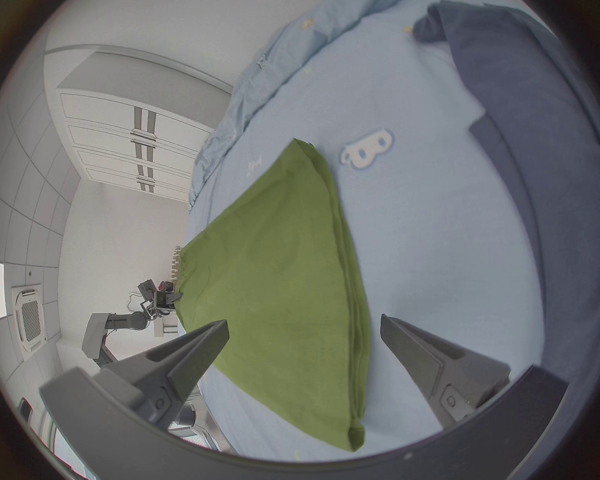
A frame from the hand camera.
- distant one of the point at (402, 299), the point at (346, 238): the point at (346, 238)
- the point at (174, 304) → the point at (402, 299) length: 23.2 in
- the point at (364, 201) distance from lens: 4.8 in
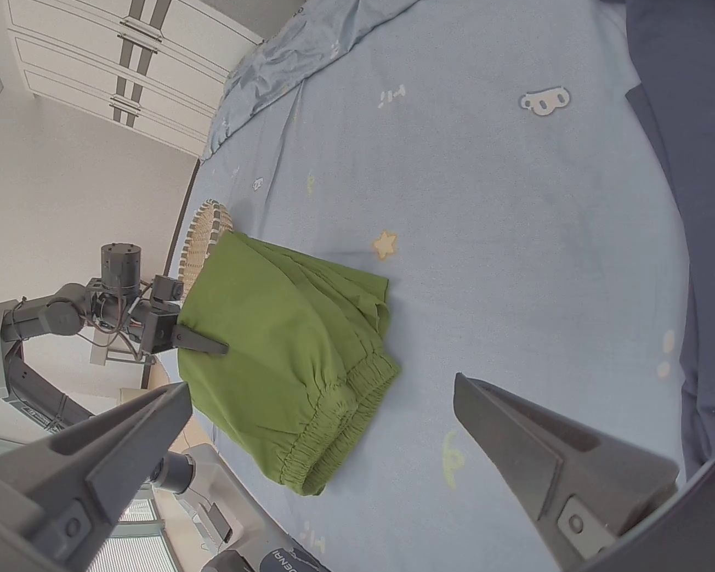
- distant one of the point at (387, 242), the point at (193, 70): the point at (193, 70)
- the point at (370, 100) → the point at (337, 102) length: 3.8 in
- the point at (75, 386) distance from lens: 89.2 in
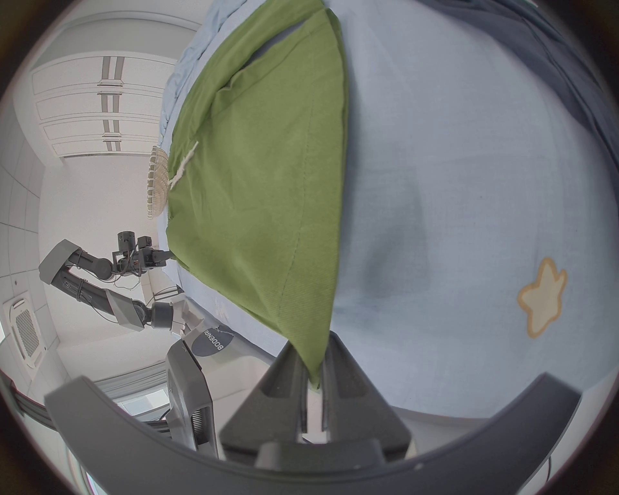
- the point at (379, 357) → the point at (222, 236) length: 7.7 in
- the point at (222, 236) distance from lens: 7.3 in
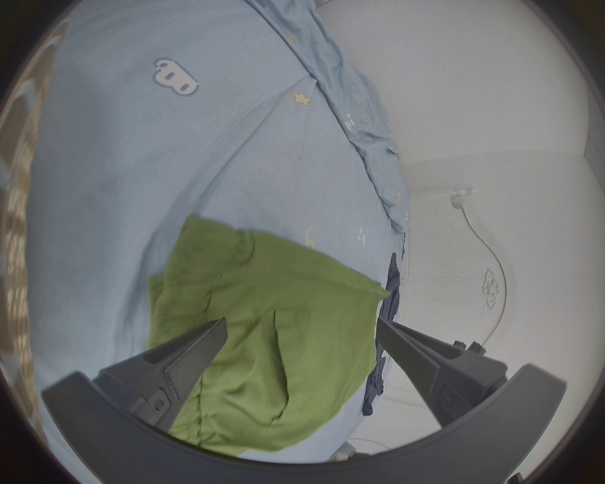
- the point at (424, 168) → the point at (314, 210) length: 64.4 in
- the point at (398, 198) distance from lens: 22.9 in
